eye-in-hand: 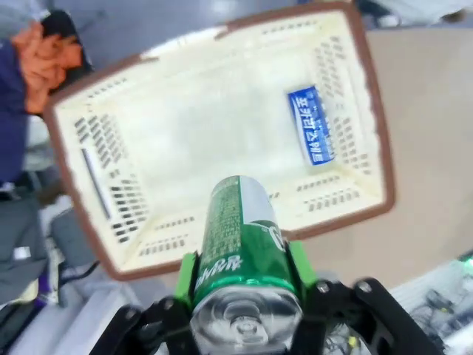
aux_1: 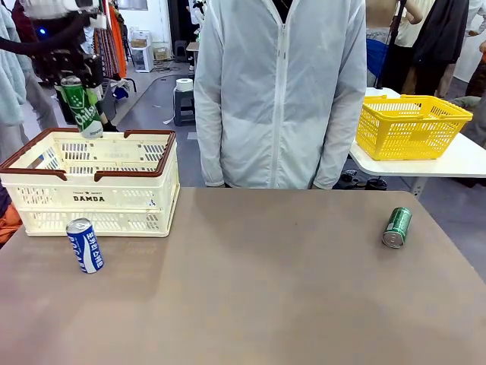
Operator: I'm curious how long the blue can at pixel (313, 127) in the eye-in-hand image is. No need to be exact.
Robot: 13 cm.
